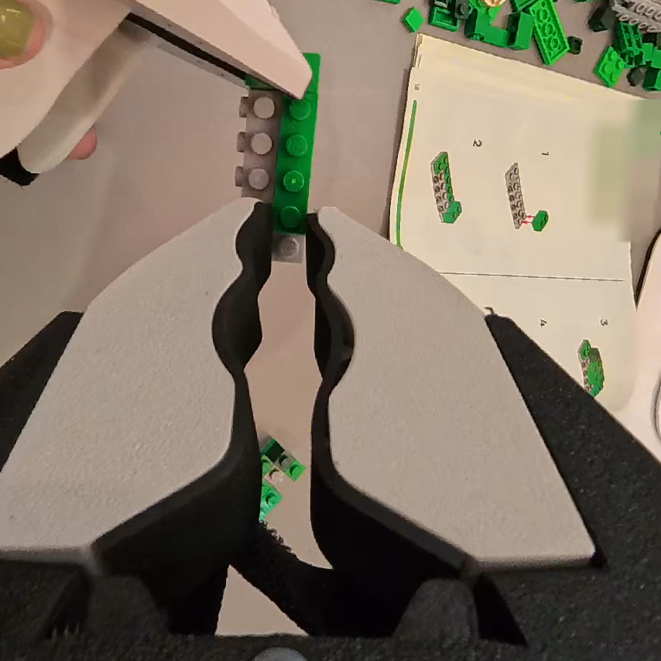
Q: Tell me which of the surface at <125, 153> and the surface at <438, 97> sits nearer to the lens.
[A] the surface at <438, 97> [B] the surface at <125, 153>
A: B
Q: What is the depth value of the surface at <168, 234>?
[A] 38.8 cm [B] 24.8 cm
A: B
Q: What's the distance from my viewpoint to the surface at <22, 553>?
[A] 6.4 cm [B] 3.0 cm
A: A
